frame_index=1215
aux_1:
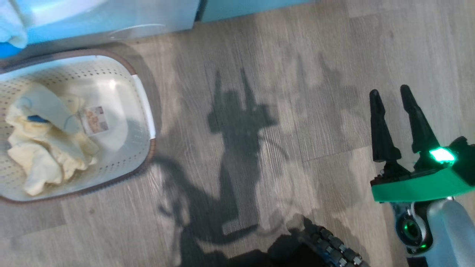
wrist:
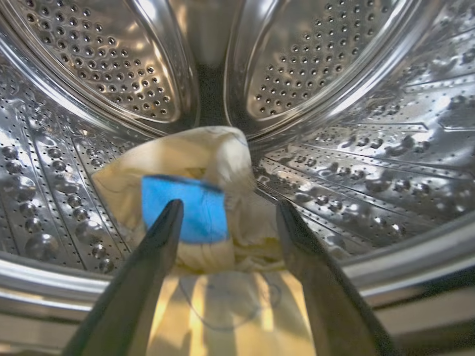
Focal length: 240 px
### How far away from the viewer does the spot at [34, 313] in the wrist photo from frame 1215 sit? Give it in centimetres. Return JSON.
{"value_cm": 10.6}

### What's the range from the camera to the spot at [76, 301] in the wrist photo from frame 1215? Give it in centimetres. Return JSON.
{"value_cm": 11.4}

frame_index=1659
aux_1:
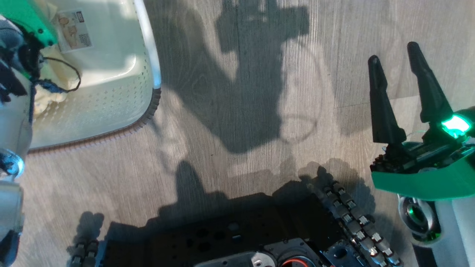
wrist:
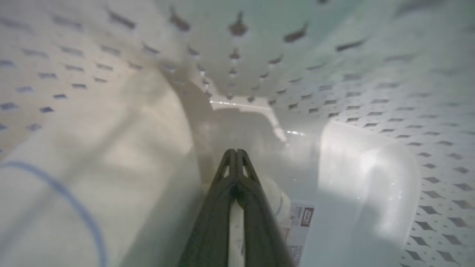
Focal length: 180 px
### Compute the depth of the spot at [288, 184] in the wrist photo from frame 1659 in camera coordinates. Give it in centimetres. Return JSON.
{"value_cm": 13.3}

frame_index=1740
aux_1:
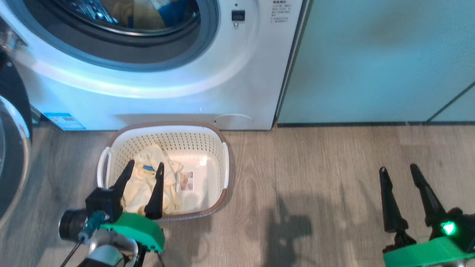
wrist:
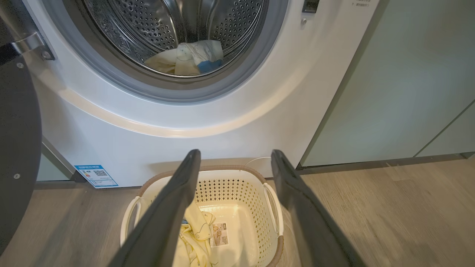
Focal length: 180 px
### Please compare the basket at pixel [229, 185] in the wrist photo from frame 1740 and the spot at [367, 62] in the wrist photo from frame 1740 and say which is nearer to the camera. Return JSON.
{"value": "spot at [367, 62] in the wrist photo from frame 1740"}

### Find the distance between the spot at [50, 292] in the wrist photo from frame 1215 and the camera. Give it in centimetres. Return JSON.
{"value_cm": 11.4}

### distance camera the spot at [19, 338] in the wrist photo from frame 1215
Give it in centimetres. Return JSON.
{"value_cm": 9.8}

